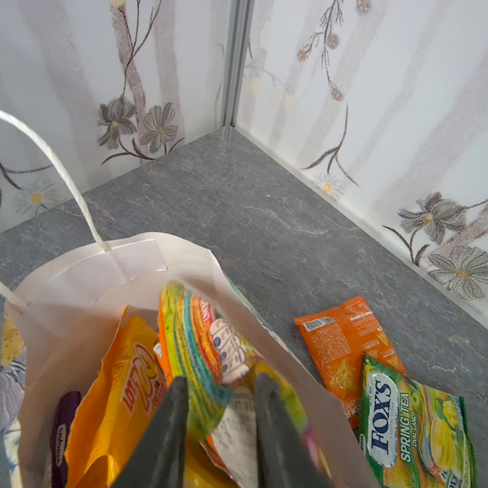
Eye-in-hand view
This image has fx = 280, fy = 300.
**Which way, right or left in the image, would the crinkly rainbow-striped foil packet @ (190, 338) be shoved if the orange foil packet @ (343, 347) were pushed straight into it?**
Left

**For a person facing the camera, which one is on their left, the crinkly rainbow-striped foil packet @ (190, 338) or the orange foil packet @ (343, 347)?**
The orange foil packet

